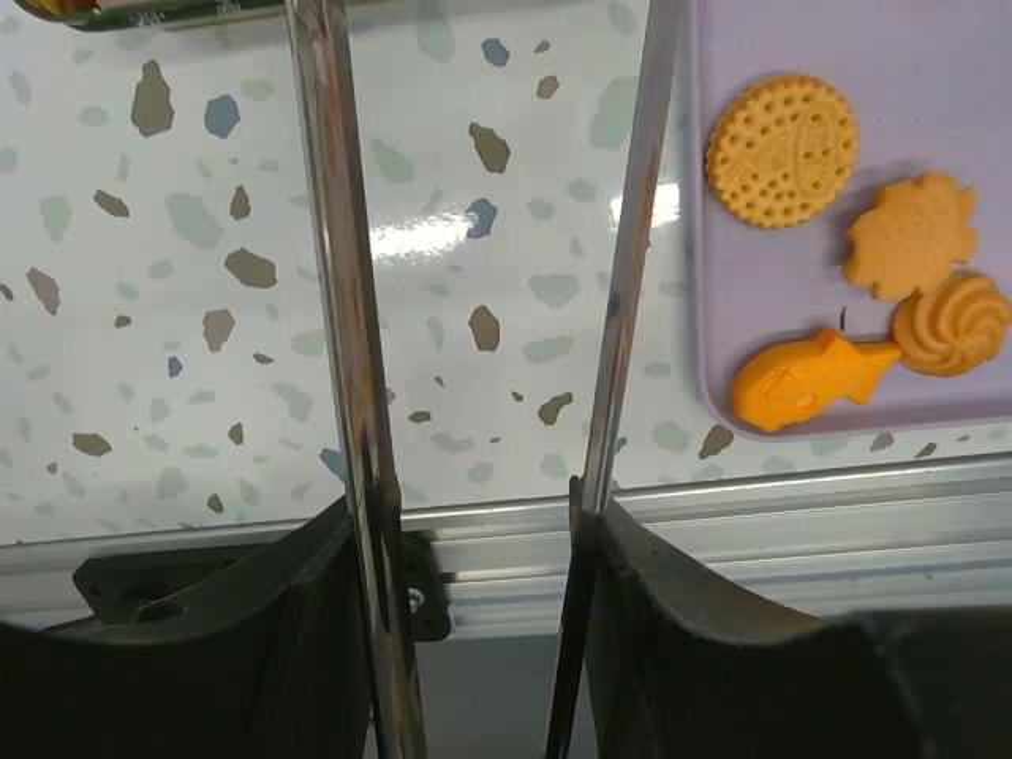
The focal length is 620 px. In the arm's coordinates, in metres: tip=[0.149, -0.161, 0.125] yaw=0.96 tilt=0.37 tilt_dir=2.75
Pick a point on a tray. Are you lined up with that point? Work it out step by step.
Tray: pixel (919, 64)
Going straight down, the gripper lands at: (516, 312)
Error right in the image ≈ 0.130 m
Error up in the image ≈ 0.092 m
Image right, in the arm's axes = (cos(yaw), sin(yaw)) = (cos(0.96), sin(0.96)) = (0.574, 0.819)
Image up, in the arm's axes = (-sin(yaw), cos(yaw)) = (-0.819, 0.574)
Move = error right · image right + error up · image up = 0.130 · (0.574, 0.819) + 0.092 · (-0.819, 0.574) = (-0.001, 0.159) m
New position = tip + move = (0.149, -0.161) + (-0.001, 0.159) = (0.148, -0.002) m
Length of the move = √((-0.001)² + 0.159²) = 0.159 m
Lined up (within 0.02 m)? 0.159 ≥ 0.02, so no
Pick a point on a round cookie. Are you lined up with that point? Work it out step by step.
Round cookie: pixel (781, 154)
Going straight down, the gripper lands at: (516, 312)
Error right in the image ≈ 0.088 m
Error up in the image ≈ 0.065 m
Image right, in the arm's axes = (cos(yaw), sin(yaw)) = (cos(0.96), sin(0.96)) = (0.574, 0.819)
Image up, in the arm's axes = (-sin(yaw), cos(yaw)) = (-0.819, 0.574)
Move = error right · image right + error up · image up = 0.088 · (0.574, 0.819) + 0.065 · (-0.819, 0.574) = (-0.003, 0.109) m
New position = tip + move = (0.149, -0.161) + (-0.003, 0.109) = (0.146, -0.052) m
Length of the move = √((-0.003)² + 0.109²) = 0.109 m
Lined up (within 0.02 m)? 0.109 ≥ 0.02, so no
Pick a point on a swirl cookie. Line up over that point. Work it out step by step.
Swirl cookie: pixel (951, 331)
Going straight down, the gripper lands at: (516, 312)
Error right in the image ≈ 0.162 m
Error up in the image ≈ 0.005 m, after correcting for the viewing angle (in raw pixels, the point is below the landing spot)
Image right, in the arm's axes = (cos(yaw), sin(yaw)) = (cos(0.96), sin(0.96)) = (0.574, 0.819)
Image up, in the arm's axes = (-sin(yaw), cos(yaw)) = (-0.819, 0.574)
Move = error right · image right + error up · image up = 0.162 · (0.574, 0.819) + 0.005 · (-0.819, 0.574) = (0.089, 0.136) m
New position = tip + move = (0.149, -0.161) + (0.089, 0.136) = (0.238, -0.025) m
Length of the move = √(0.089² + 0.136²) = 0.163 m
Already lined up (within 0.02 m)? 0.163 ≥ 0.02, so no
